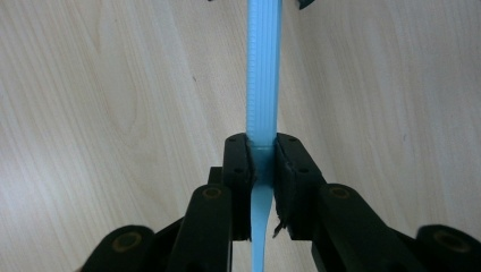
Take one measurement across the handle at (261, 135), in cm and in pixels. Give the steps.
Actual size ≈ 1.0 cm
Endpoints: (246, 135), (276, 136)
Size in the image = √((276 - 246)² + (136 - 135)²) = 30 px
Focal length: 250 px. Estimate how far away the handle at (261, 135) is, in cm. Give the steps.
Distance from the camera = focal length · actual size / size in the image = 250 · 1.0 / 30 = 8.3 cm
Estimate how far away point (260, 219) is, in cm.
9.3
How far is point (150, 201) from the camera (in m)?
0.21
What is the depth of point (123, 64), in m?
0.20
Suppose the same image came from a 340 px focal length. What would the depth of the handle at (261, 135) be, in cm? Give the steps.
Distance from the camera = focal length · actual size / size in the image = 340 · 1.0 / 30 = 11.3 cm
